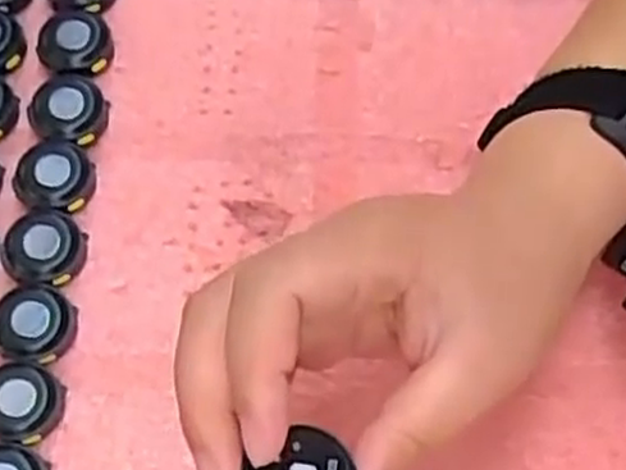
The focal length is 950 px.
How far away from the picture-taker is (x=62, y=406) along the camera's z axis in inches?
13.85

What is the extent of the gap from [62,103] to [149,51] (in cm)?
4.8

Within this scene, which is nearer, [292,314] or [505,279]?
[292,314]

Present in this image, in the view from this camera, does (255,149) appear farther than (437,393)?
Yes

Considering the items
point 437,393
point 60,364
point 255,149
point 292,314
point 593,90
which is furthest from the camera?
point 255,149

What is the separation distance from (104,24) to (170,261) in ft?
0.358

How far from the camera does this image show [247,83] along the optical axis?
0.412 metres

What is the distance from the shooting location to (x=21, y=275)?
365mm

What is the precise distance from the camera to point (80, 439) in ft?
1.141

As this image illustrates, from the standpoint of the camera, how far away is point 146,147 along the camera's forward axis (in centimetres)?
40.1

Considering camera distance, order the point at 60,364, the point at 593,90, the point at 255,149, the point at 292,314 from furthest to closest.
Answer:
the point at 255,149
the point at 60,364
the point at 593,90
the point at 292,314

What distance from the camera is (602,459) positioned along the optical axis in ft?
1.135

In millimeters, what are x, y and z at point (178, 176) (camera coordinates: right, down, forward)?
(-55, -24, 395)

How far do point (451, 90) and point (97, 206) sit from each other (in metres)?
0.157

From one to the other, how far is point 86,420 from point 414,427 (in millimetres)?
152

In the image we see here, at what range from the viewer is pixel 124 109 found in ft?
1.335

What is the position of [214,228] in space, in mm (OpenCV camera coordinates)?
(-40, -2, 385)

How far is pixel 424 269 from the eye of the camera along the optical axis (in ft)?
0.807

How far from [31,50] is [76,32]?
23 millimetres

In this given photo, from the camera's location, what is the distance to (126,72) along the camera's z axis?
1.357ft

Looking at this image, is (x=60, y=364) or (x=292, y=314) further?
(x=60, y=364)

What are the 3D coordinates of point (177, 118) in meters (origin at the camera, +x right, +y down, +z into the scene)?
(-0.057, -0.049, 0.408)

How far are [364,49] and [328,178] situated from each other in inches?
2.60
